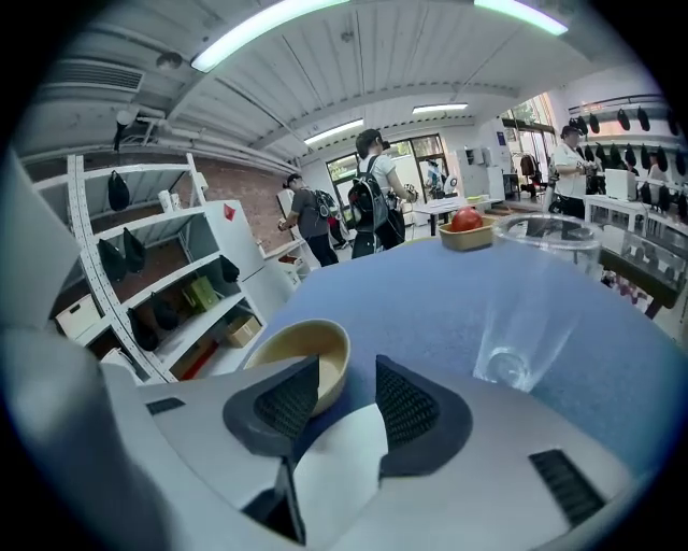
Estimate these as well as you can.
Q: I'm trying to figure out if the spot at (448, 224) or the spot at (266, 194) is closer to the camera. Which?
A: The spot at (448, 224).
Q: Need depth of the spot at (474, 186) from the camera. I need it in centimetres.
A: 344 cm.
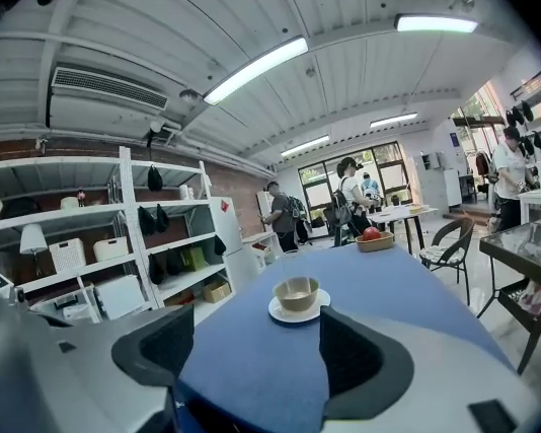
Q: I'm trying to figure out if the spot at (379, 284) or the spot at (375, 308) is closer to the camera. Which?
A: The spot at (375, 308).
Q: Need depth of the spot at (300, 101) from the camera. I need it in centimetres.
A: 248 cm.
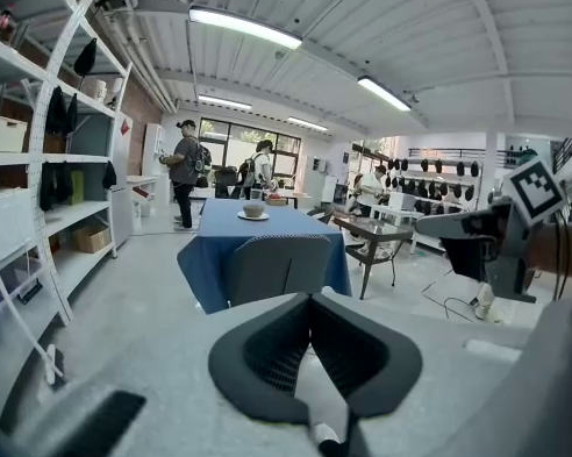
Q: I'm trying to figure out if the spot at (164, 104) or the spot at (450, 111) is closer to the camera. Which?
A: The spot at (450, 111).
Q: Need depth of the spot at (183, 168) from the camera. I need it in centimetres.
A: 234 cm.
